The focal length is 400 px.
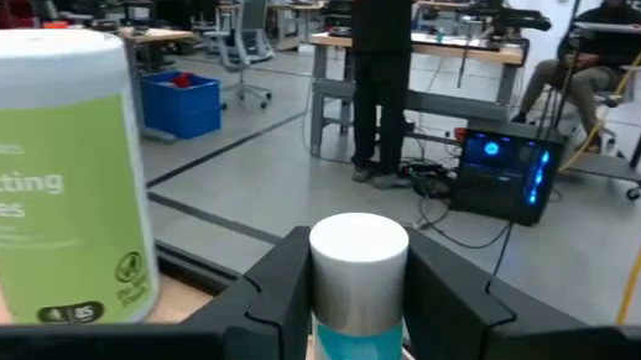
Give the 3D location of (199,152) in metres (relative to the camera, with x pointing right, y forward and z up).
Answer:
(-0.845, 2.774, 0.191)

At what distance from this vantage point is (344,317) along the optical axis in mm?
86

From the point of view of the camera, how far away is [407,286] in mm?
91

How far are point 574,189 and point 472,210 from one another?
82.0 centimetres

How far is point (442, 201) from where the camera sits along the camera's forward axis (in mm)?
2297

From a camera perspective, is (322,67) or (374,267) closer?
(374,267)

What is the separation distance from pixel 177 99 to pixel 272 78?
2183 mm

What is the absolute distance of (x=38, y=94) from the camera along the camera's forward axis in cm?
21.0

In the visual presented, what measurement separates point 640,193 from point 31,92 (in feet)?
10.18

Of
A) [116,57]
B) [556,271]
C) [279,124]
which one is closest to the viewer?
[116,57]

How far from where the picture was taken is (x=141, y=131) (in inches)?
117.27

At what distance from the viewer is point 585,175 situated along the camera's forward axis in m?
2.71

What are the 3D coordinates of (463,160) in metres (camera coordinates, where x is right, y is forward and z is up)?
(0.770, 2.163, 0.107)

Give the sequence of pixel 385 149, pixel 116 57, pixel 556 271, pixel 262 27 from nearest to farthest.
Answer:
pixel 116 57
pixel 556 271
pixel 385 149
pixel 262 27

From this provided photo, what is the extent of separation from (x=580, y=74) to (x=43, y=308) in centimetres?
293.9

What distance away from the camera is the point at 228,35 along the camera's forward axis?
3596 mm

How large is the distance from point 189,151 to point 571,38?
2531mm

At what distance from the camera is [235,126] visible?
3283mm

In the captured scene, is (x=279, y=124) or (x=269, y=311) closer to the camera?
(x=269, y=311)

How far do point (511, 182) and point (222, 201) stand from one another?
154.4cm

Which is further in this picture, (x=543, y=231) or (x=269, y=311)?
(x=543, y=231)

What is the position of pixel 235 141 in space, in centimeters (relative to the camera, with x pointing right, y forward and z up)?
(-64.1, 299.6, 29.0)

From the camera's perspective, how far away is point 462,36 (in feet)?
7.60
